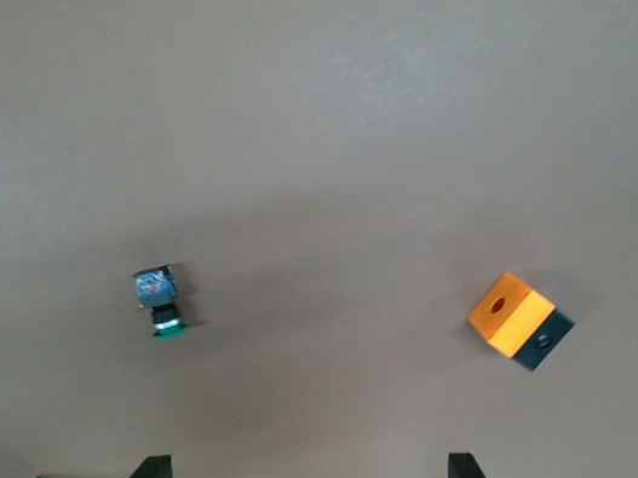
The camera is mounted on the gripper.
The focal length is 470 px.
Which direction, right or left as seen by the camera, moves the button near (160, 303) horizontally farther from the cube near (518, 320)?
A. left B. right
A
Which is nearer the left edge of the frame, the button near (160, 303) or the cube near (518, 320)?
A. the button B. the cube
A
